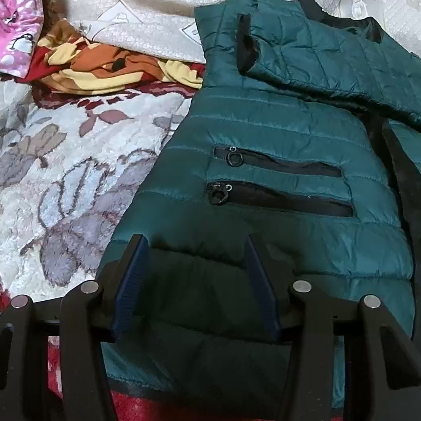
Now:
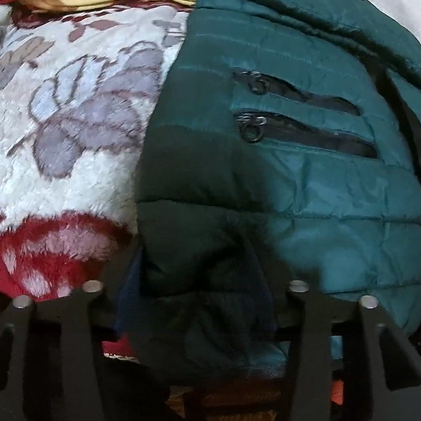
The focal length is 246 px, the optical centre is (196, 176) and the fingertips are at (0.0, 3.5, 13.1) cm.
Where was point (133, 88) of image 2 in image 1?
[120, 211]
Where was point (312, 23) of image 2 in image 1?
[310, 92]
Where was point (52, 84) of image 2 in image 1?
[58, 189]
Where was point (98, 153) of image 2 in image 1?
[87, 274]
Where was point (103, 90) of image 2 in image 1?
[97, 207]
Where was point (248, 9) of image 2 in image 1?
[247, 85]
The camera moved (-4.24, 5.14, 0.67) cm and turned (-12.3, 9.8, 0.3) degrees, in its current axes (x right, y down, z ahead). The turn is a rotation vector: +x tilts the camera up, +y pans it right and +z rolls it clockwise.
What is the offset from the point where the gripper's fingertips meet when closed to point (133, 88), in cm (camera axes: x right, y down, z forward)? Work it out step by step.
Match in image 1: (120, 211)
Lens distortion: too large to triangulate
Depth by eye ~ 16.6 cm
Right of the camera ~ -4.6 cm
Down from the camera ~ -6.4 cm
Offset = (right, down, depth) - fingertips = (-4.6, -6.4, 16.6) - (0.0, 3.5, 13.1) = (-4.6, -9.9, 3.5) cm
Between the fingers? no
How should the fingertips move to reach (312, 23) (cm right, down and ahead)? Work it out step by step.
Match in image 1: (310, 92)
Lens distortion: too large to triangulate
Depth by eye ~ 22.3 cm
Right of the camera ~ 13.5 cm
Down from the camera ~ -17.9 cm
Offset = (right, down, depth) - fingertips = (13.5, -17.9, 22.3) - (0.0, 3.5, 13.1) = (13.5, -21.4, 9.2) cm
Between the fingers? no
